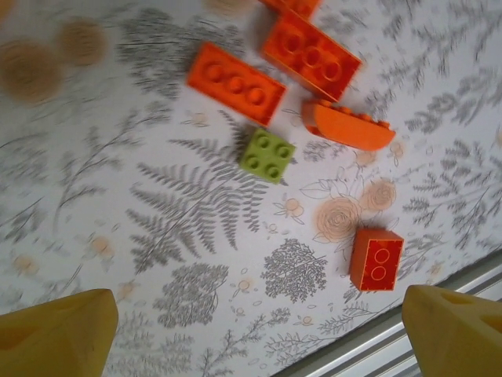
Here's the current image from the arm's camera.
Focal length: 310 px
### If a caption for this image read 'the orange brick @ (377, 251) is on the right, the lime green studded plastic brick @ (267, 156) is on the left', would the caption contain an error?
no

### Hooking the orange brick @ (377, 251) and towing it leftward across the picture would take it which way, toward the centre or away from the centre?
toward the centre

